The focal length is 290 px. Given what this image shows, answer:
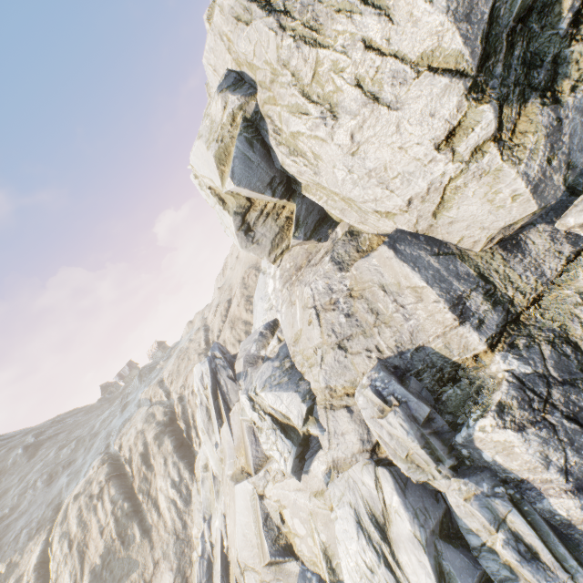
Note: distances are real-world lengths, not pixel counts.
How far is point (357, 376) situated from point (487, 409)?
489 centimetres

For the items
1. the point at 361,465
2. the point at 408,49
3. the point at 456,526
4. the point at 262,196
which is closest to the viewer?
the point at 408,49

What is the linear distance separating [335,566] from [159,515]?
20159mm

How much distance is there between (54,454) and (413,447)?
74804 mm

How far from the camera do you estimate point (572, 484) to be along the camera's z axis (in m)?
7.94

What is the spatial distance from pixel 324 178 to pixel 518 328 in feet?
29.0

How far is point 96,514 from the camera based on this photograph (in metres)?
29.6

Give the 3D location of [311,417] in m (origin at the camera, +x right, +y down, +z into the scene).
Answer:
(0.97, 6.22, 14.37)

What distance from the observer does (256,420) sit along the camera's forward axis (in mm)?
16094

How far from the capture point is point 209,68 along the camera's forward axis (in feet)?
47.5

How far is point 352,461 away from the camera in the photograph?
41.0 feet

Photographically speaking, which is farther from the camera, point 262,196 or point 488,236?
point 262,196

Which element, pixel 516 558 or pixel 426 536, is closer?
pixel 516 558

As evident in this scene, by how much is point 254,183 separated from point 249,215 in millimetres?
3031

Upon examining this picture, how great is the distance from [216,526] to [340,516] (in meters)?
13.0

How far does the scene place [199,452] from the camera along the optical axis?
2669 cm

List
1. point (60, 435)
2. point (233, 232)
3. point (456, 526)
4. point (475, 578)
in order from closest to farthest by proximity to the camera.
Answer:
point (475, 578)
point (456, 526)
point (233, 232)
point (60, 435)

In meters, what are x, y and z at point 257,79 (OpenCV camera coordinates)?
(-1.46, -9.05, 12.45)

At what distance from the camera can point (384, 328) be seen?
12.3 meters

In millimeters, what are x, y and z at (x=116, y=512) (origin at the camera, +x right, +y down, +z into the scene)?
(-17032, 21456, 28312)

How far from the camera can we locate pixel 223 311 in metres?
42.4

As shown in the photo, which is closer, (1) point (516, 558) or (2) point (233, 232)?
(1) point (516, 558)

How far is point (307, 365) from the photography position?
15.1 meters
